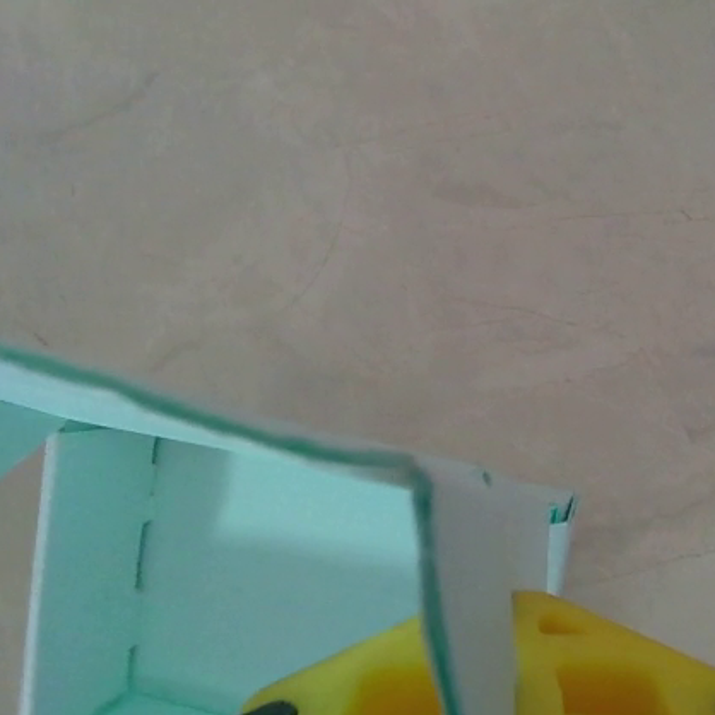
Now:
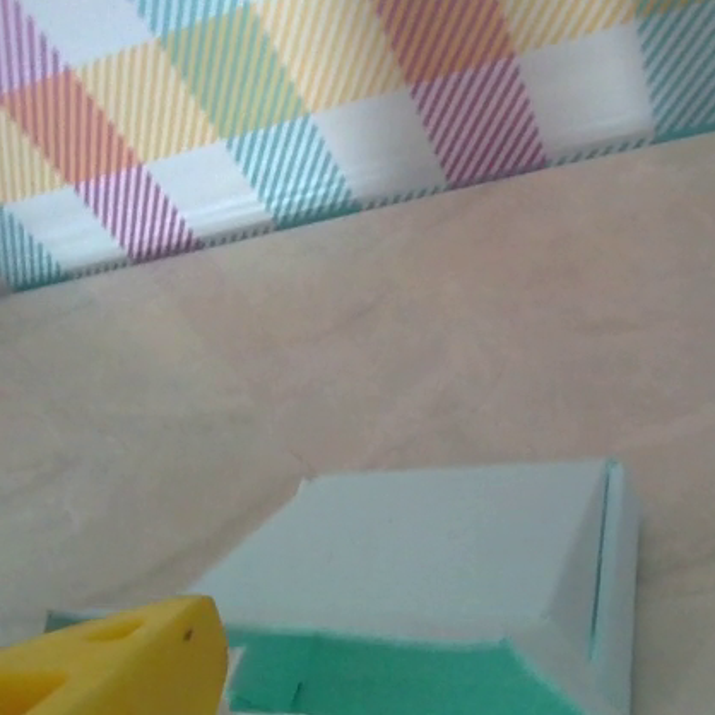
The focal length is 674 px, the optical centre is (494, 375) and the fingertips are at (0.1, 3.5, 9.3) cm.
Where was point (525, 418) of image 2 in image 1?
[364, 322]
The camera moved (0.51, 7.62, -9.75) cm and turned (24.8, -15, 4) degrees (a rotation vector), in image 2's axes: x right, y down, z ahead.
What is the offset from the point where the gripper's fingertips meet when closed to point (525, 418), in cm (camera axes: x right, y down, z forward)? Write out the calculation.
In image 1: (364, 322)
Lens distortion: small
With the camera's turn undone = (364, 322) rotated by (-24.8, 15, -4) degrees = (549, 628)
Shift in y = 628 - 418 = 210 px
Pixels from centre = 628 - 375 = 253 px
Depth = (focal length * move down - pixels from centre * move ahead) / shift = (674 * 7.62 - 253 * (-9.75)) / 210 = (5135.88 - (-2466.75)) / 210 = 7602.63 / 210 = 36.2 cm
Right of the camera = (x - centre x) * depth / focal length = (525 - 494) * 36.2 / 674 = 1.7 cm
Down from the camera = (y - centre y) * depth / focal length = (418 - 375) * 36.2 / 674 = 2.3 cm
From the fingertips = (right, down, depth) - fingertips = (1.7, 2.3, 36.2) - (0.1, 3.5, 9.3) = (1.6, -1.2, 26.9) cm
Between the fingers? no
